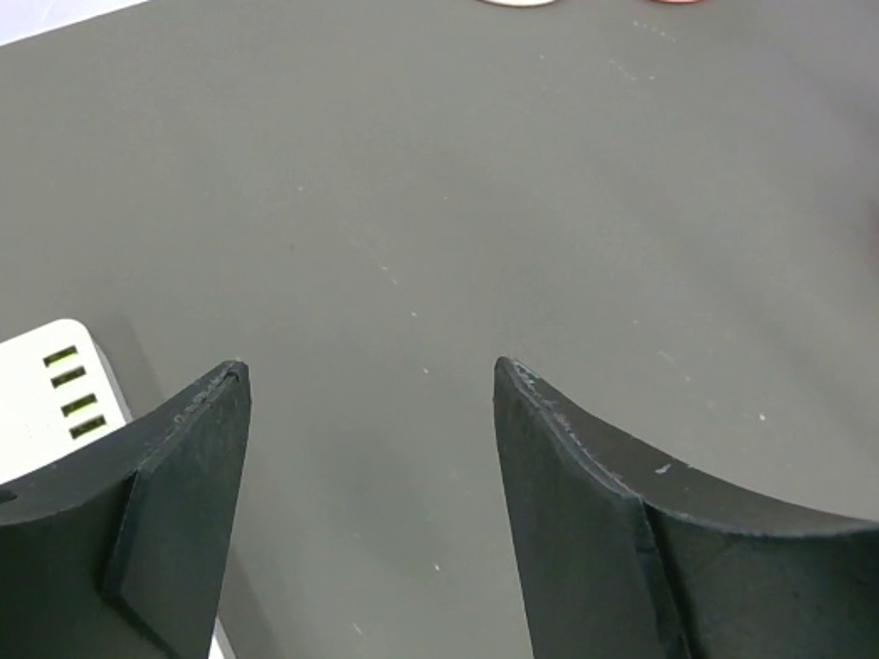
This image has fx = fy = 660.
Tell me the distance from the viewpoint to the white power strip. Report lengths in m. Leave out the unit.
0.241

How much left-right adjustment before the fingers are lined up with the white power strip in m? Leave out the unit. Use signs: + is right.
-0.121

